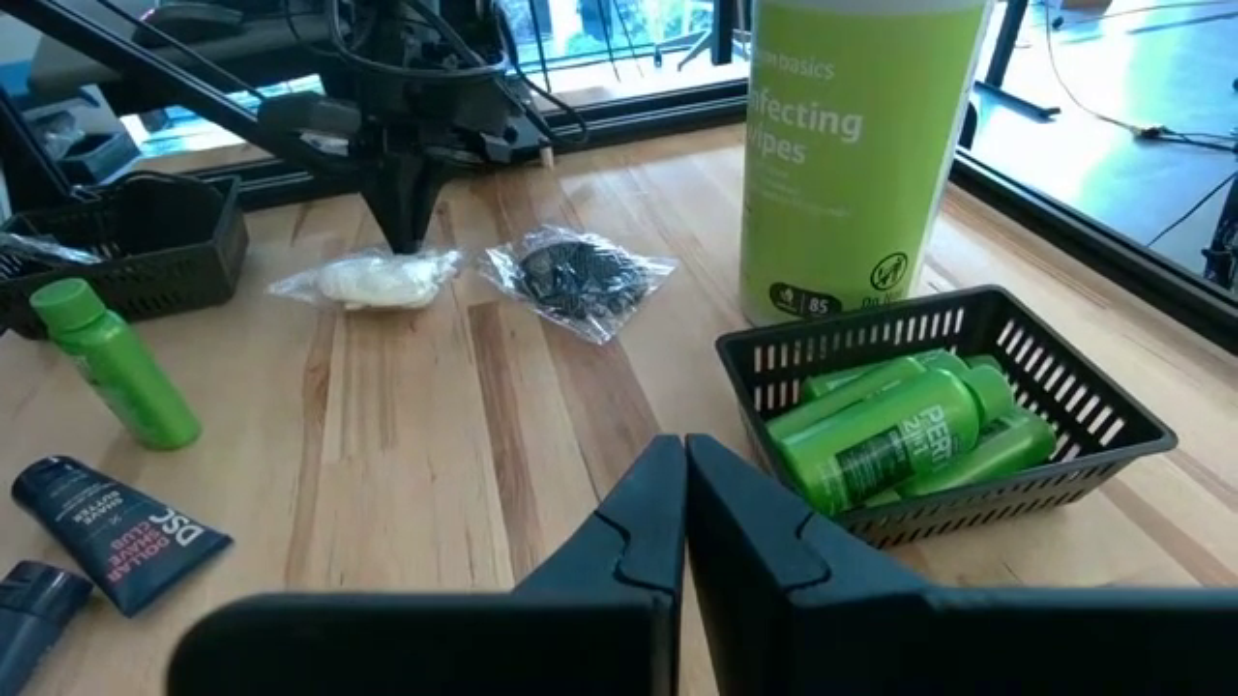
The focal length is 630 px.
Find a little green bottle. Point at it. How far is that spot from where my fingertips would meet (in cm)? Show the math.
Where the fingertips would meet: at (691, 453), depth: about 10.9 cm
Little green bottle: at (91, 335), depth: about 29.1 cm
Forward = object depth - fingertip depth = 29.1 - 10.9 = 18.2 cm
Right of the fingertips: about -26.4 cm
Down from the fingertips: about -2.4 cm
Total distance = sqrt(forward^2 + right^2 + down^2) = sqrt(18.2^2 + (-26.4)^2 + (-2.4)^2) = 32.2 cm
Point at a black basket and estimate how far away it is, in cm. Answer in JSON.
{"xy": [973, 321], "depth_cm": 32.3}
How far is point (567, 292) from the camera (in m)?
0.418
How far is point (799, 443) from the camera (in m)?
0.248
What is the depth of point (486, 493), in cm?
30.5
